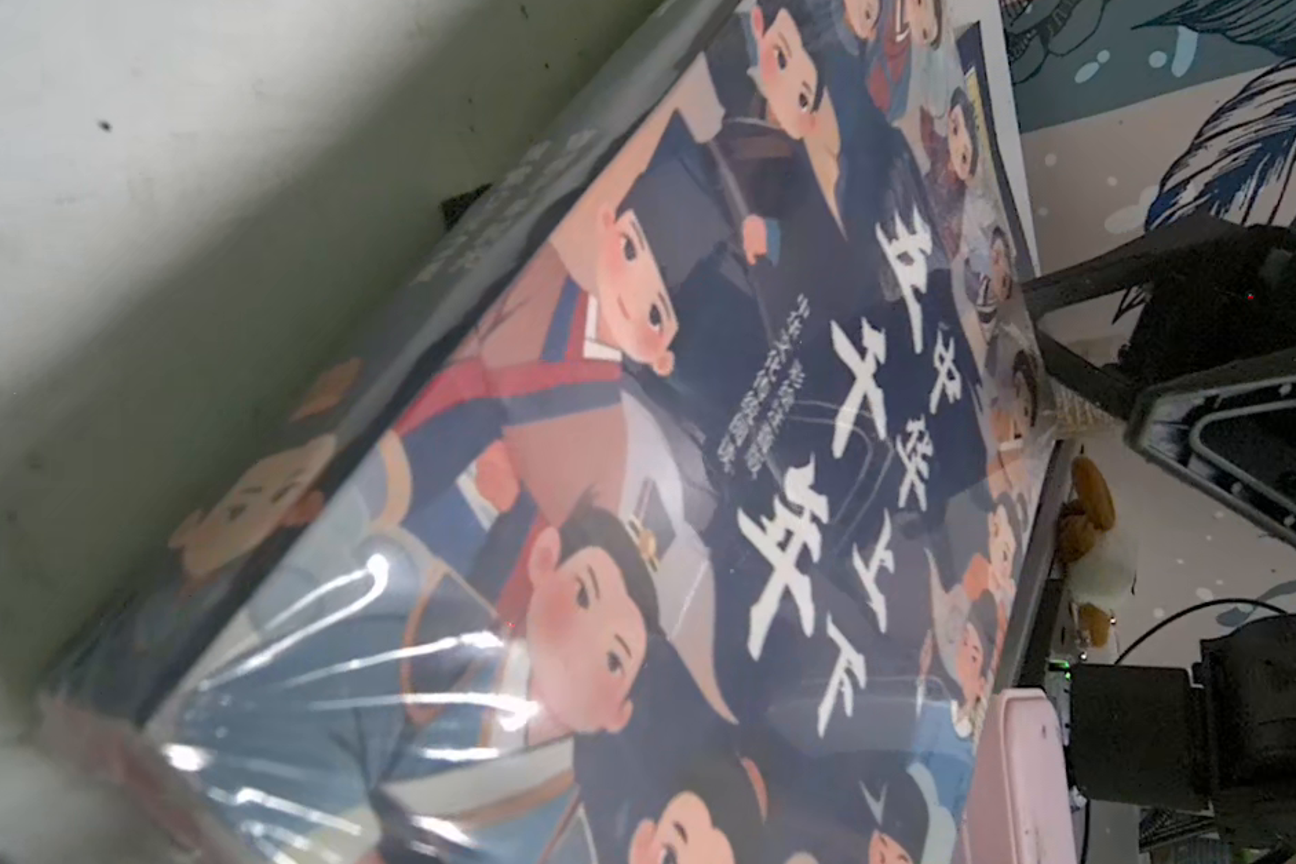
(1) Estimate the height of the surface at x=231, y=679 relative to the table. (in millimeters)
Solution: Its height is 29 millimeters.
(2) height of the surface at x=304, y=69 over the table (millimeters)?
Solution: Its height is 0 millimeters.
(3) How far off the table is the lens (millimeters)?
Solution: It's 102 millimeters up.
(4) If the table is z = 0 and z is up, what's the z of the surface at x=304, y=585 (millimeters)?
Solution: Its height is 30 millimeters.
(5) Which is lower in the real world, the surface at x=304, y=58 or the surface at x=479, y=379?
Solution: The surface at x=304, y=58 is lower.
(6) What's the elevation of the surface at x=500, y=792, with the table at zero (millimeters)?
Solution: Its height is 33 millimeters.
